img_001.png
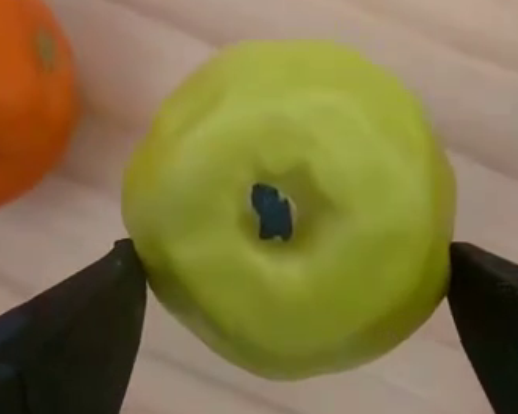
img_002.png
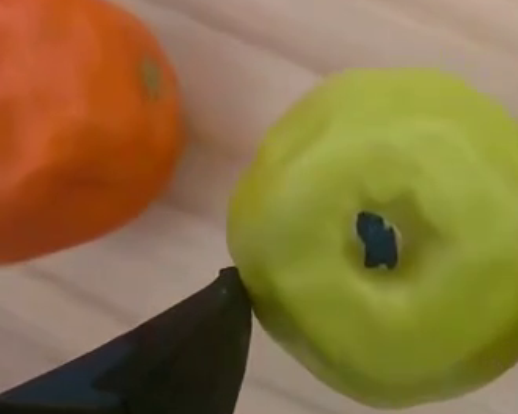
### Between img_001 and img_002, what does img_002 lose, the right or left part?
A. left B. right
B

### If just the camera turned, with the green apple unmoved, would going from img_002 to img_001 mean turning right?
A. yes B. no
A

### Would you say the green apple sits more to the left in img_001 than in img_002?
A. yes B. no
A

